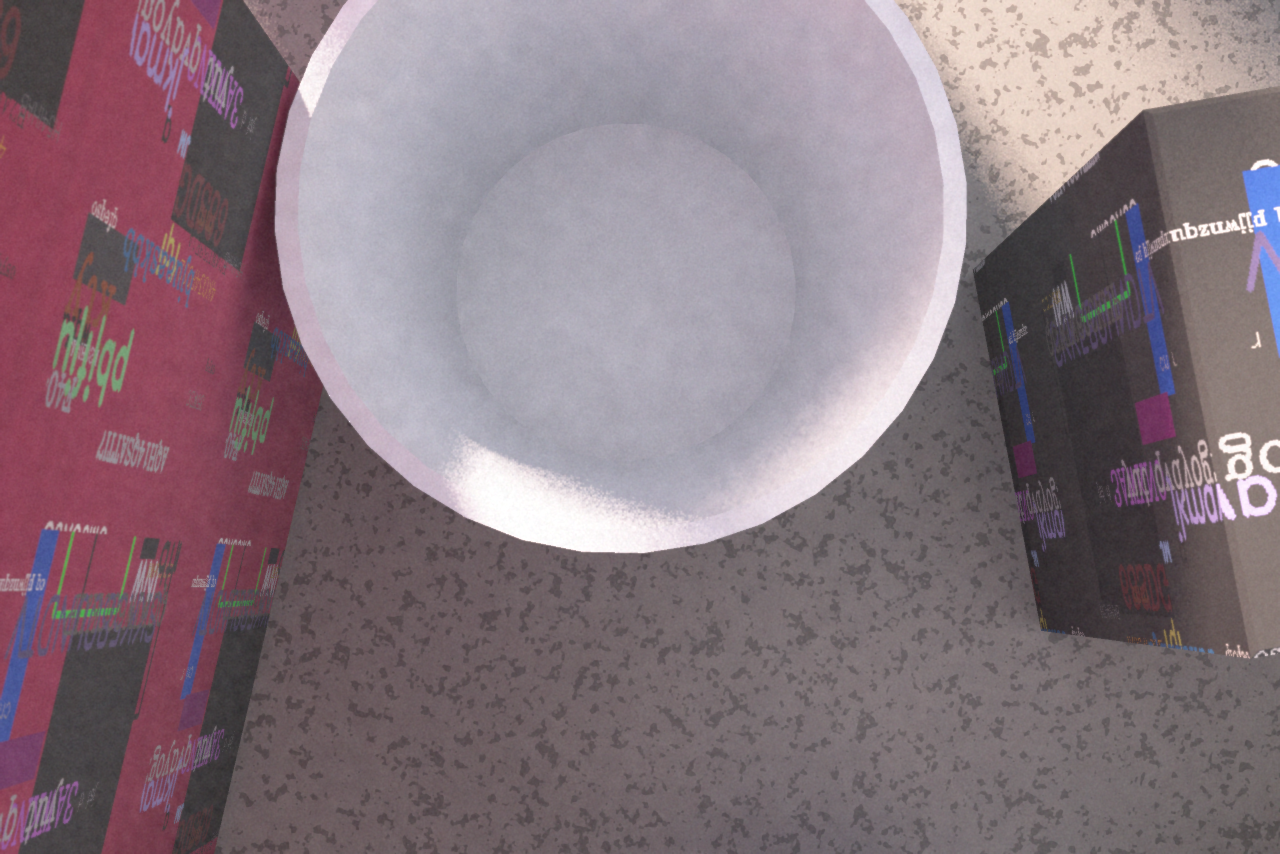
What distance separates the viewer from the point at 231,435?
11.25 inches

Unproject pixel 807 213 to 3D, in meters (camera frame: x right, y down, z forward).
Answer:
(0.027, -0.035, 0.333)

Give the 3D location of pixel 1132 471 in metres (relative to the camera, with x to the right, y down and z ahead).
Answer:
(0.064, 0.006, 0.265)

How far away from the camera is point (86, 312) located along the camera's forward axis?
206mm

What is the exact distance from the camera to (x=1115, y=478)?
10.84 inches

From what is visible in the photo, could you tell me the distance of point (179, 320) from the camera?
0.799 feet

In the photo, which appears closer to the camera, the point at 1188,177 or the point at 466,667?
the point at 1188,177

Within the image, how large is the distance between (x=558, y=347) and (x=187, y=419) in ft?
0.328

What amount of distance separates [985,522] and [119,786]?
154mm

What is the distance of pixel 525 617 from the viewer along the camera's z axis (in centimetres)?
34.8

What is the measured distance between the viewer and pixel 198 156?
0.773 feet

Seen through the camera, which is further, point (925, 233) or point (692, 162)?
point (692, 162)

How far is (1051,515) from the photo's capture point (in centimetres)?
32.2

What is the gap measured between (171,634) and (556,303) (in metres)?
0.100

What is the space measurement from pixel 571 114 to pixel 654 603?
8.3 cm

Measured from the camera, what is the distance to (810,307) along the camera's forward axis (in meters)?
0.337

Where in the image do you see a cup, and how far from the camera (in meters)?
(620, 251), 0.349 meters

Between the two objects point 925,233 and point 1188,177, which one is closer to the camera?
point 1188,177
